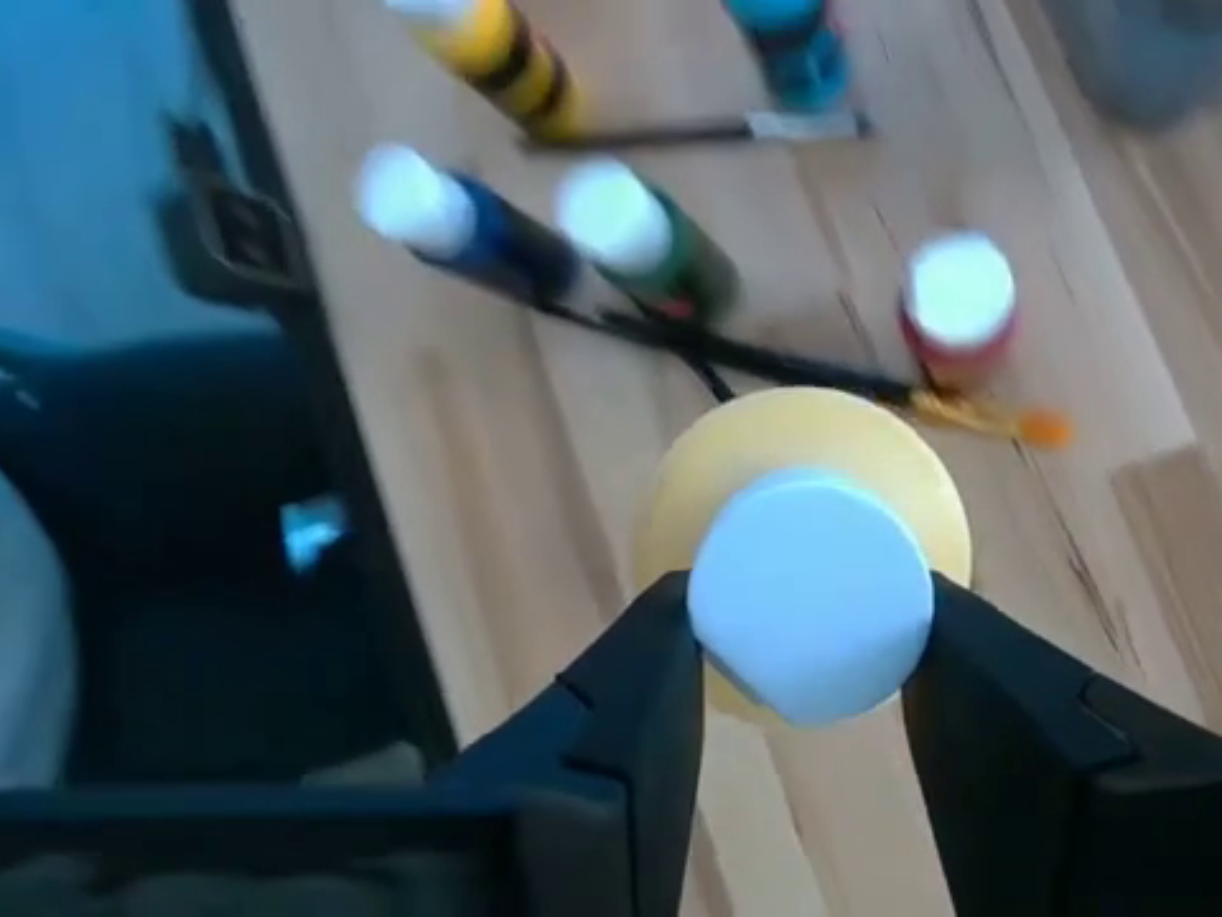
Q: how wide the white cap at (810, 582) is in cm? Return JSON.
A: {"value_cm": 2.7}
Q: how far apart the white cap at (810, 582) and the yellow bottle at (495, 64)
[cm] Return JSON.
A: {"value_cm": 27.8}
Q: Please report the distance between the lens and the yellow bottle at (495, 64). [cm] Return JSON.
A: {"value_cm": 29.8}
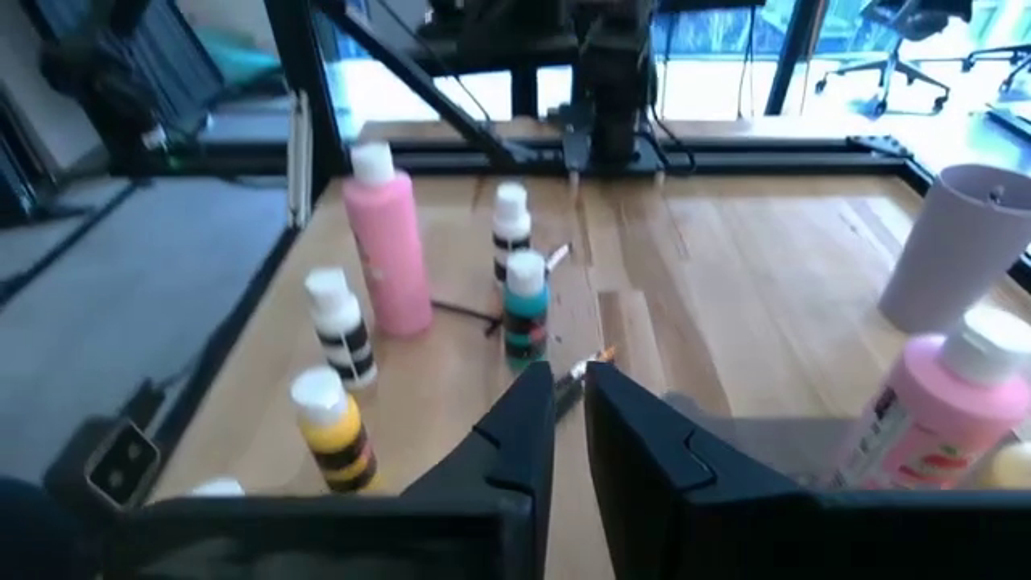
Q: how wide the paint bottle at (342, 332) is in cm? Return JSON.
A: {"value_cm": 3.2}
Q: how far apart the black-and-white bottle at (513, 224) and the paint bottle at (342, 332)
[cm] Return JSON.
A: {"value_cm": 16.7}
Q: Please report the distance between the lens and the paint bottle at (342, 332). [cm] Return JSON.
A: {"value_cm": 37.2}
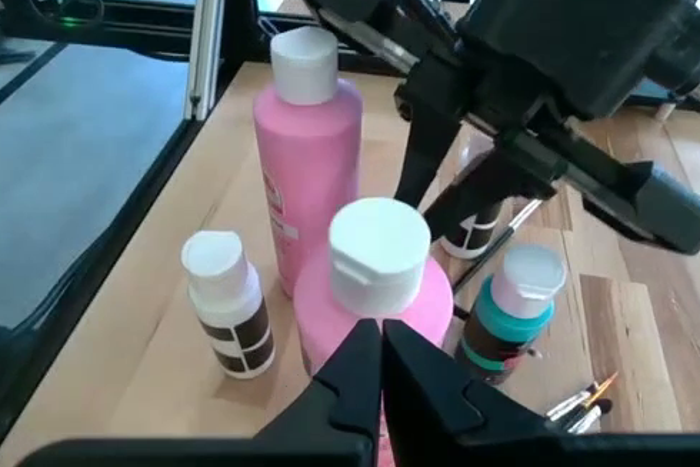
Q: how far apart the paint bottle at (223, 290) and the wide pink bottle at (309, 104)
[cm] Return JSON.
A: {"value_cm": 8.9}
Q: Please report the distance between the lens and the paint bottle at (223, 290). [cm] Return JSON.
A: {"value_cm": 20.6}
